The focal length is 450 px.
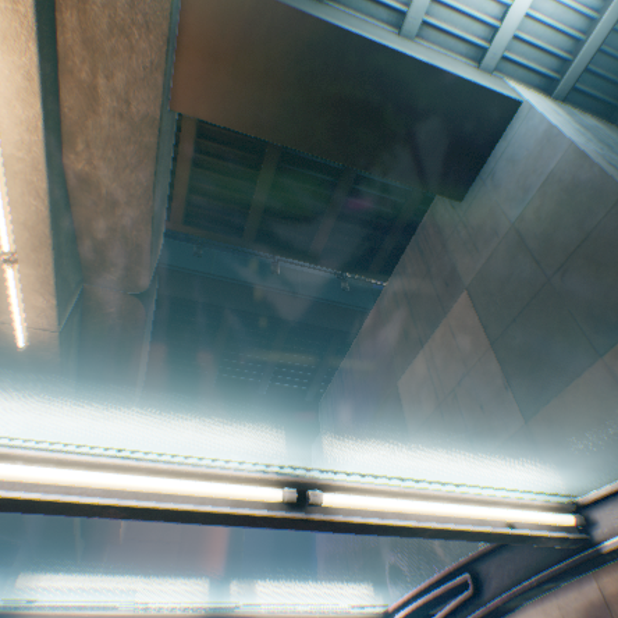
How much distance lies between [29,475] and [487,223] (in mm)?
7956

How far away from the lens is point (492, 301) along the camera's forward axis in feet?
25.0

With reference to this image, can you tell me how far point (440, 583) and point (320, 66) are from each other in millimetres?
7747

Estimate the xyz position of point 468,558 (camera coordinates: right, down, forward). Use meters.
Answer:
(1.70, 2.65, 4.54)

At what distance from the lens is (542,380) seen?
6132mm

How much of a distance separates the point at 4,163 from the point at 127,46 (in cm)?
254

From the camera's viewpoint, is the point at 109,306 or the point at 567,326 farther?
the point at 109,306

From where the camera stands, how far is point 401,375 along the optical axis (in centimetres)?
1025

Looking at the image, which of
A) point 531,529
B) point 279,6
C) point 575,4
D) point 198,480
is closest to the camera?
point 198,480

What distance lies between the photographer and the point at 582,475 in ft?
17.0

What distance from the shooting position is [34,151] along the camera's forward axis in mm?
6862

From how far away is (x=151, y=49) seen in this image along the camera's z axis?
6.57 meters

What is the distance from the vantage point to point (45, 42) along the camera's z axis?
6099 millimetres

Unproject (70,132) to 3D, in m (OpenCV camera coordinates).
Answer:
(-3.73, -2.76, 7.32)

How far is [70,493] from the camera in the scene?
8.09ft

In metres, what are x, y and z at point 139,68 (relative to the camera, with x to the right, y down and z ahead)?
(-2.43, -3.47, 6.73)

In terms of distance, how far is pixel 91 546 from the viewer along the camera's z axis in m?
19.4

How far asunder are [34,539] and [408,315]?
15972mm

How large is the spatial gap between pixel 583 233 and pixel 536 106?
3113mm

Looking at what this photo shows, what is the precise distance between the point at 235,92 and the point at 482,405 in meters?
6.72

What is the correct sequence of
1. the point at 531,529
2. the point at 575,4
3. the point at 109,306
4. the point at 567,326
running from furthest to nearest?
the point at 109,306, the point at 575,4, the point at 567,326, the point at 531,529

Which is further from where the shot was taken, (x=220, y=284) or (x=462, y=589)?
(x=220, y=284)
